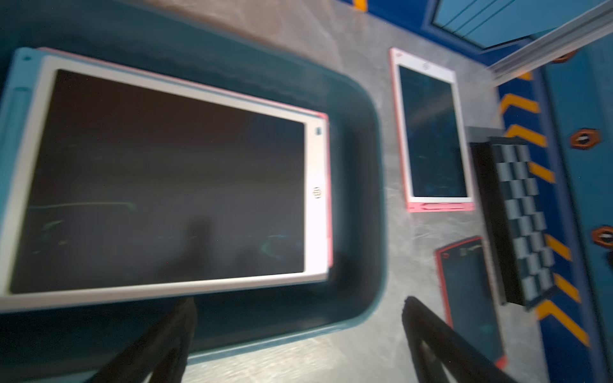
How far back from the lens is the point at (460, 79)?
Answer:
Close to 49 centimeters.
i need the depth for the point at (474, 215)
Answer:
The point at (474, 215) sits about 44 centimeters away.
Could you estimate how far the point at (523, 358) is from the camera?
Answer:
About 44 centimeters.
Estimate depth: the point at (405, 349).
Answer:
That's 32 centimeters.
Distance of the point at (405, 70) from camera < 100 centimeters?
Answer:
Yes.
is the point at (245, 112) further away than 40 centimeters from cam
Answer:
No.
